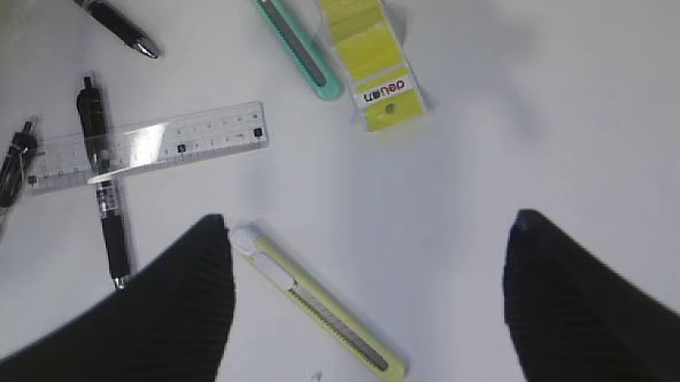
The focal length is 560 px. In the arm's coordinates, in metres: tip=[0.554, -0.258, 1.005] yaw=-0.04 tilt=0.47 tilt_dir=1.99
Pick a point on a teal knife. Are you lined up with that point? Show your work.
Teal knife: at (296, 43)
Going straight down, the gripper lands at: (437, 150)
Offset right in the image ≈ -0.086 m
Offset up in the image ≈ 0.066 m
Image right, in the arm's axes = (cos(yaw), sin(yaw)) = (cos(-0.04), sin(-0.04)) = (0.999, -0.040)
Image up, in the arm's axes = (-sin(yaw), cos(yaw)) = (0.040, 0.999)
Move = offset right × image right + offset up × image up = -0.086 × (0.999, -0.040) + 0.066 × (0.040, 0.999) = (-0.083, 0.069) m
Target = tip + move = (0.554, -0.258) + (-0.083, 0.069) = (0.471, -0.189) m
Distance to move = √((-0.083)² + 0.069²) = 0.108 m
Lined up (within 0.02 m)? 0.108 ≥ 0.02, so no
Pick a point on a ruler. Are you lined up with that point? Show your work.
Ruler: at (218, 132)
Going straight down, the gripper lands at: (437, 150)
Offset right in the image ≈ -0.138 m
Offset up in the image ≈ 0.009 m
Image right, in the arm's axes = (cos(yaw), sin(yaw)) = (cos(-0.04), sin(-0.04)) = (0.999, -0.040)
Image up, in the arm's axes = (-sin(yaw), cos(yaw)) = (0.040, 0.999)
Move = offset right × image right + offset up × image up = -0.138 × (0.999, -0.040) + 0.009 × (0.040, 0.999) = (-0.138, 0.015) m
Target = tip + move = (0.554, -0.258) + (-0.138, 0.015) = (0.416, -0.243) m
Distance to move = √((-0.138)² + 0.015²) = 0.139 m
Lined up (within 0.02 m)? 0.139 ≥ 0.02, so no
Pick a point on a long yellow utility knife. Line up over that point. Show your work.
Long yellow utility knife: at (248, 241)
Going straight down, the gripper lands at: (437, 150)
Offset right in the image ≈ -0.111 m
Offset up in the image ≈ -0.054 m
Image right, in the arm's axes = (cos(yaw), sin(yaw)) = (cos(-0.04), sin(-0.04)) = (0.999, -0.040)
Image up, in the arm's axes = (-sin(yaw), cos(yaw)) = (0.040, 0.999)
Move = offset right × image right + offset up × image up = -0.111 × (0.999, -0.040) + (-0.054) × (0.040, 0.999) = (-0.113, -0.050) m
Target = tip + move = (0.554, -0.258) + (-0.113, -0.050) = (0.441, -0.308) m
Distance to move = √((-0.113)² + (-0.050)²) = 0.124 m
Lined up to begin with (within 0.02 m)? 0.124 ≥ 0.02, so no
